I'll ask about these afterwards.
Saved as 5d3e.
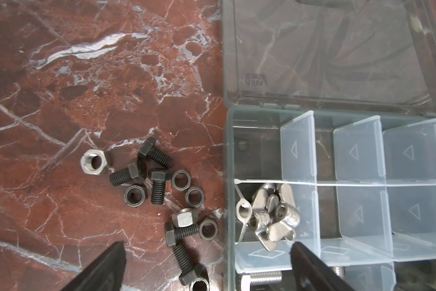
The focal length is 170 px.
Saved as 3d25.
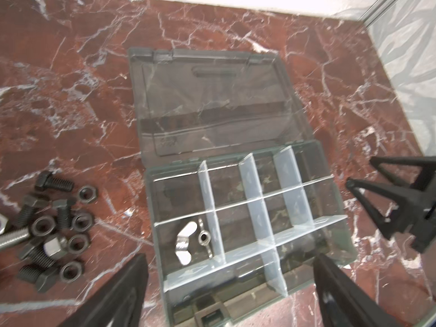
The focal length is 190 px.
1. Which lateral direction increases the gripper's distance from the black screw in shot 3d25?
right
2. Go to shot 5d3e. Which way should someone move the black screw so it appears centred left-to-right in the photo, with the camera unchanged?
right
